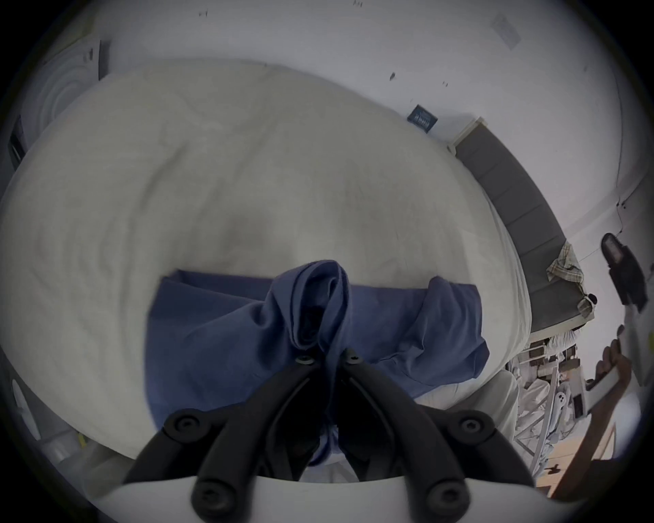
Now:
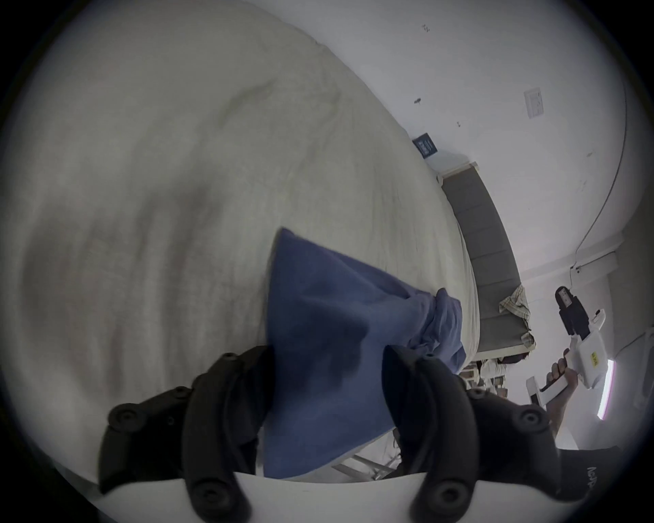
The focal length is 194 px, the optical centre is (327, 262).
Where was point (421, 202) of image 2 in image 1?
[408, 181]
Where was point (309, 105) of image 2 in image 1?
[223, 146]
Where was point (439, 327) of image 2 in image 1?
[423, 328]
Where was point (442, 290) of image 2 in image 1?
[436, 279]
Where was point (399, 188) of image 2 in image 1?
[361, 177]
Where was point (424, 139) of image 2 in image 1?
[418, 112]
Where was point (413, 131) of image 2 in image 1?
[403, 108]
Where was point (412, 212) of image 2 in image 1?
[387, 197]
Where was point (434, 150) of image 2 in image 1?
[434, 120]
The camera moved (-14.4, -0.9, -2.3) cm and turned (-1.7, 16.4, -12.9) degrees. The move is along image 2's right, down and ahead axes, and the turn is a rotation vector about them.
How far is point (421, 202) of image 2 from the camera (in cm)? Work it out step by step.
Match in image 1: (408, 181)
Lens distortion: too large to triangulate
Depth by eye ≈ 47.2 cm
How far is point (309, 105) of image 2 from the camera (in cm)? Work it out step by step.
Match in image 1: (223, 146)
Lens distortion: too large to triangulate
Depth by eye ≈ 19.8 cm
